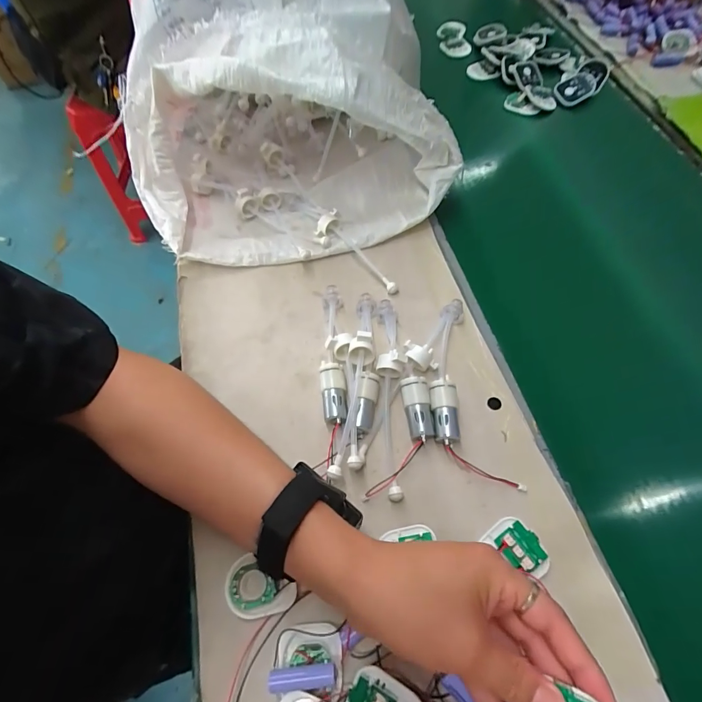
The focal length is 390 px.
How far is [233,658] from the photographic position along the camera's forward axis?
30.4cm

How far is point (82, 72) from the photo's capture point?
1.126 meters

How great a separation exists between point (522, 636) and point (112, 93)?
157.3cm

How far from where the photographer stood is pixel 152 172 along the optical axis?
1.573ft

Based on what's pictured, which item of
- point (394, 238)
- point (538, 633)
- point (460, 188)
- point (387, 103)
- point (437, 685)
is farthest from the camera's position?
point (460, 188)

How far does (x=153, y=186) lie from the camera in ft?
1.592

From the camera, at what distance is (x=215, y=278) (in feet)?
1.641

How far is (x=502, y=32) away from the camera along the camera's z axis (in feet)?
2.405

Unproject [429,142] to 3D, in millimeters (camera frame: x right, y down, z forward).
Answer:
(94, -249, 461)

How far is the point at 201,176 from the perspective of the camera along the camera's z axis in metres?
0.564

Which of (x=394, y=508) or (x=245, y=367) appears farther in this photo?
(x=245, y=367)

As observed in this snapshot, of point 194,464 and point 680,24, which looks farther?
point 680,24

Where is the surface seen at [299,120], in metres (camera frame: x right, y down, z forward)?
(-0.075, -0.337, 0.565)

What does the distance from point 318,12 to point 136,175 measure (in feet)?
0.928

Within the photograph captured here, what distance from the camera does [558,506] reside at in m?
0.339

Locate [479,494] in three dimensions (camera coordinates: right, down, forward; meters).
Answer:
(0.118, 0.132, 0.354)

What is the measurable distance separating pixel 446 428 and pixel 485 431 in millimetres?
47

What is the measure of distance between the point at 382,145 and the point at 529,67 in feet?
1.128

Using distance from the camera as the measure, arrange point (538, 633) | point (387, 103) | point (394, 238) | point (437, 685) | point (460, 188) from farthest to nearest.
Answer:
1. point (460, 188)
2. point (394, 238)
3. point (387, 103)
4. point (437, 685)
5. point (538, 633)

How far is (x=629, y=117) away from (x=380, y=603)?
806 millimetres

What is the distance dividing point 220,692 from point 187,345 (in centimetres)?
31.7

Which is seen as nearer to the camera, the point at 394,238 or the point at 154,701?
the point at 394,238

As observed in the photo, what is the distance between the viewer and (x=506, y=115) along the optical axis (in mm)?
686
